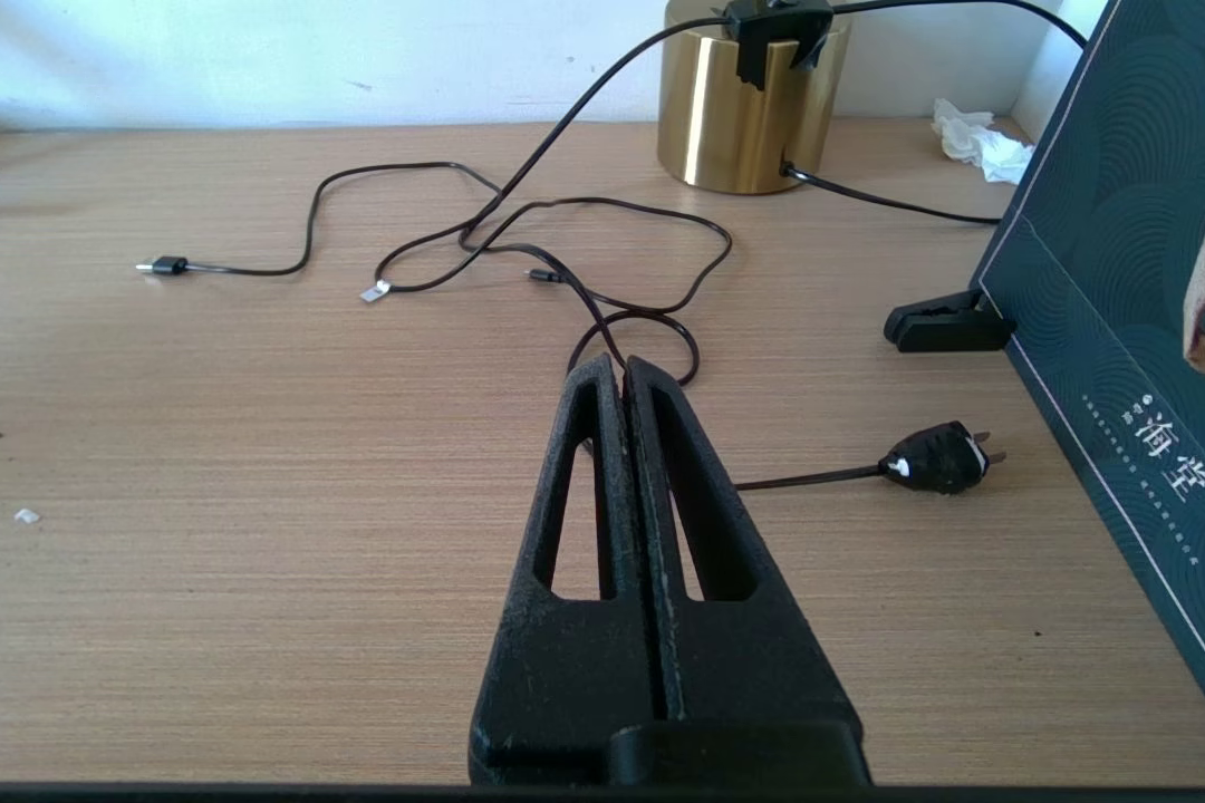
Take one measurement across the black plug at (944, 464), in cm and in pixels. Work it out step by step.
Actual size ≈ 3.3 cm
Endpoints: (930, 428), (956, 493)
Size in pixels = √((956 - 930)² + (493 - 428)²) = 70 px
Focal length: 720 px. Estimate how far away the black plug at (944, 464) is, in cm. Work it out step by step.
Depth = focal length × actual size / size in pixels = 720 × 3.3 / 70 = 33.9 cm
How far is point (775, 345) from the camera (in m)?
0.416
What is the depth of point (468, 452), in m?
0.364
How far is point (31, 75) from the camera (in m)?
0.576
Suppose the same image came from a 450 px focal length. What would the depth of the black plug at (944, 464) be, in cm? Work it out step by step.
Depth = focal length × actual size / size in pixels = 450 × 3.3 / 70 = 21.2 cm
